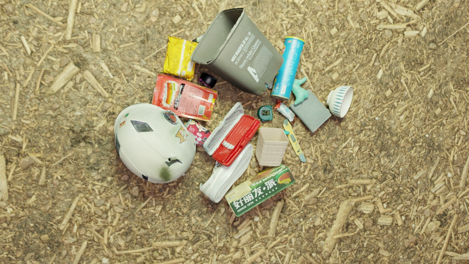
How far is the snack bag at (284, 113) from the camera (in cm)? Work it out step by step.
Opposite edges: (275, 103), (295, 120)
Real span parallel to the image plane ≈ 9.3 cm
Apparent span = sqrt((295 - 275)^2 + (120 - 103)^2) = 26 px
Focal length ≈ 340 px
Distance = focal length * real span / apparent span = 340 * 9.3 / 26 = 121.6 cm
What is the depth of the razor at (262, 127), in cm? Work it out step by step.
Opposite edges: (258, 129), (289, 132)
Real span parallel to the image plane ≈ 11.3 cm
Apparent span = sqrt((289 - 258)^2 + (132 - 129)^2) = 31 px
Distance = focal length * real span / apparent span = 340 * 11.3 / 31 = 123.9 cm
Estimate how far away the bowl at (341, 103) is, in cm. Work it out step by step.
Opposite edges: (341, 85), (341, 117)
Real span parallel to the image plane ≈ 11.8 cm
Apparent span = 117 - 85 = 32 px
Distance = focal length * real span / apparent span = 340 * 11.8 / 32 = 125.4 cm
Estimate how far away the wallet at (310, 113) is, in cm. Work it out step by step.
Opposite edges: (291, 104), (315, 130)
Real span parallel to the image plane ≈ 13.1 cm
Apparent span = sqrt((315 - 291)^2 + (130 - 104)^2) = 35 px
Distance = focal length * real span / apparent span = 340 * 13.1 / 35 = 127.3 cm
